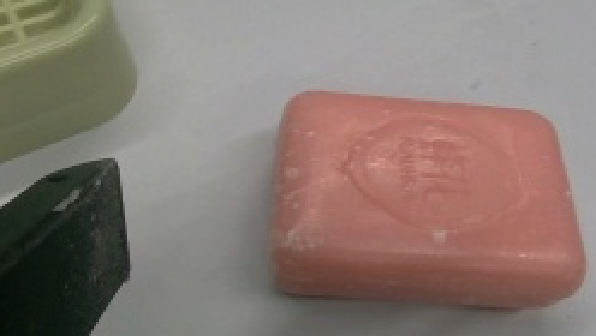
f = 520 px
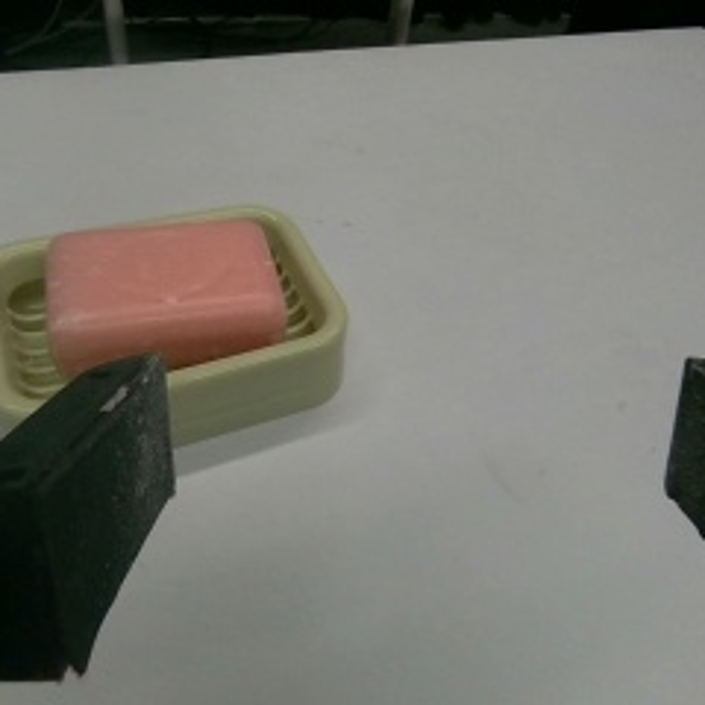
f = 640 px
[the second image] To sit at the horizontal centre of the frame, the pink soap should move right.
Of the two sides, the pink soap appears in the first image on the right.
